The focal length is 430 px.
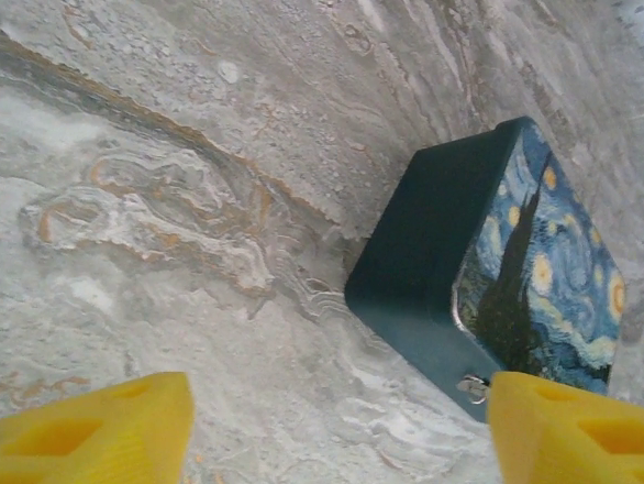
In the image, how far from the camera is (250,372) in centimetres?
20.3

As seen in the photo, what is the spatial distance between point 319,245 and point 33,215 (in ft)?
0.423

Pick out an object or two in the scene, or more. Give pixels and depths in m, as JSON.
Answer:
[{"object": "painted box", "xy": [493, 255], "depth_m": 0.199}]

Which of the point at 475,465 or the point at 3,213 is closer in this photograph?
the point at 3,213

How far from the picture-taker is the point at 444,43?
0.314m

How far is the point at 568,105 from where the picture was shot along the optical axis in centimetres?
44.3

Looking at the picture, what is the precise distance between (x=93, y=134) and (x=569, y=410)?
17.5cm

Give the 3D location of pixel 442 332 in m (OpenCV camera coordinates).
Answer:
(0.054, 0.041, 0.194)

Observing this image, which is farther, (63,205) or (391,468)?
(391,468)

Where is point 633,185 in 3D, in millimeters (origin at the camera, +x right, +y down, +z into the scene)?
(411, -75, 557)

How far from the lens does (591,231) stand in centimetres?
26.9

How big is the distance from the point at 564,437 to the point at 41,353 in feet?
0.530

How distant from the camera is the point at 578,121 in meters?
0.457

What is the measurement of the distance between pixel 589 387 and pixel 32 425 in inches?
11.13

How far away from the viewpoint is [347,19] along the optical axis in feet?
0.831

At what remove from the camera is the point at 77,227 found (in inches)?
6.33

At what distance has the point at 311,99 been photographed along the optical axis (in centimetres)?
23.3

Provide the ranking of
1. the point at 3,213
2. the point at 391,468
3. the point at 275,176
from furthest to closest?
the point at 391,468
the point at 275,176
the point at 3,213
